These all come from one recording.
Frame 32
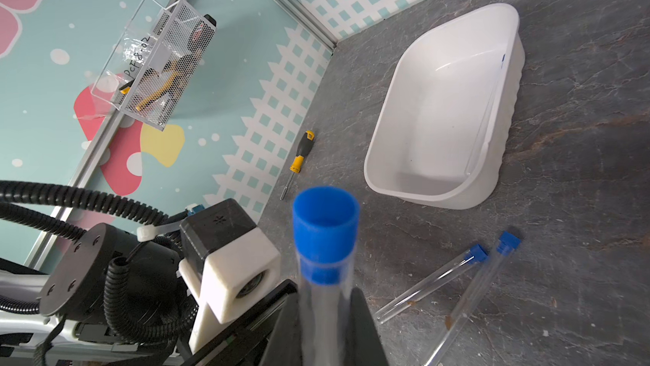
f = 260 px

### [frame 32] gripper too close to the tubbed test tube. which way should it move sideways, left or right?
Left.

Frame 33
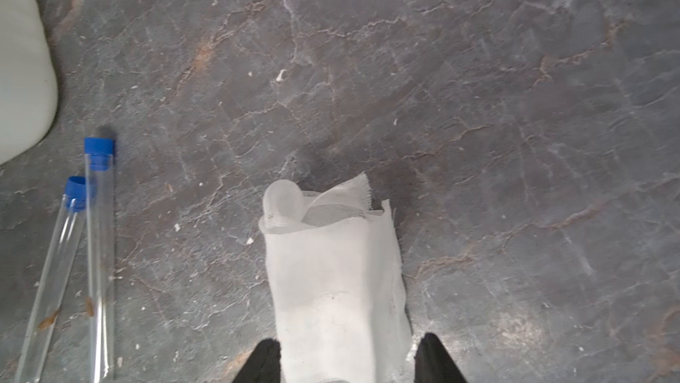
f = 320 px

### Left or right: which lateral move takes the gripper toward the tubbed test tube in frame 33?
Left.

